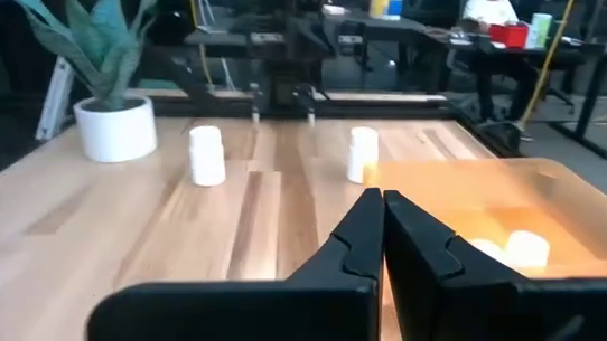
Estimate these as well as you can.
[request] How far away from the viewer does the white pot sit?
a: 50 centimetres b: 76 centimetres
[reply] a: 50 centimetres
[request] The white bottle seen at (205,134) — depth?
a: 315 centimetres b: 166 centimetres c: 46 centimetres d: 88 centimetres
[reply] c: 46 centimetres
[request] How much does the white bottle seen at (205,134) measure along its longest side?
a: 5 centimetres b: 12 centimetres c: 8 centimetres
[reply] c: 8 centimetres
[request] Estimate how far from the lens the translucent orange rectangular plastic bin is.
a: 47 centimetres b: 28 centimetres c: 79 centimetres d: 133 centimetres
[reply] a: 47 centimetres
